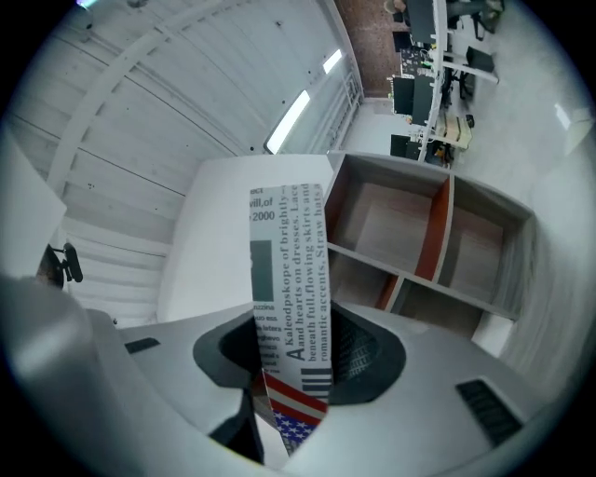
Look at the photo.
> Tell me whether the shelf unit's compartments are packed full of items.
No, the compartments that can be seen look empty.
> The point at pixel (289, 280) — depth?
8.8 cm.
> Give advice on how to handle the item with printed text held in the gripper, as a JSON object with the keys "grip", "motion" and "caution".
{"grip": "firm enough to stop slipping, but gentle", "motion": "slow and steady", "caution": "avoid crushing it or knocking it against the shelf unit"}
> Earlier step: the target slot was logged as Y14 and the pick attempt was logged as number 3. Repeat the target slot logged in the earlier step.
Slot Y14
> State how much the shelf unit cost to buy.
I can't tell what the shelf unit cost from a photo.
